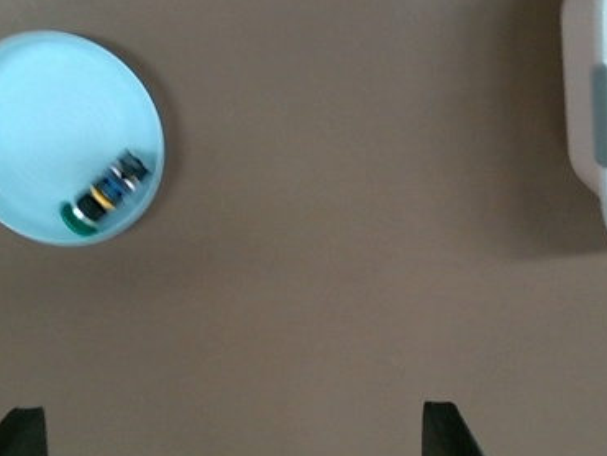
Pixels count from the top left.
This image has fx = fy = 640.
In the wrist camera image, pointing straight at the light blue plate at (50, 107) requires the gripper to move up.
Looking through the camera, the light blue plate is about 55.3 cm away.
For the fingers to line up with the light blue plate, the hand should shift 19.0 cm to the left.
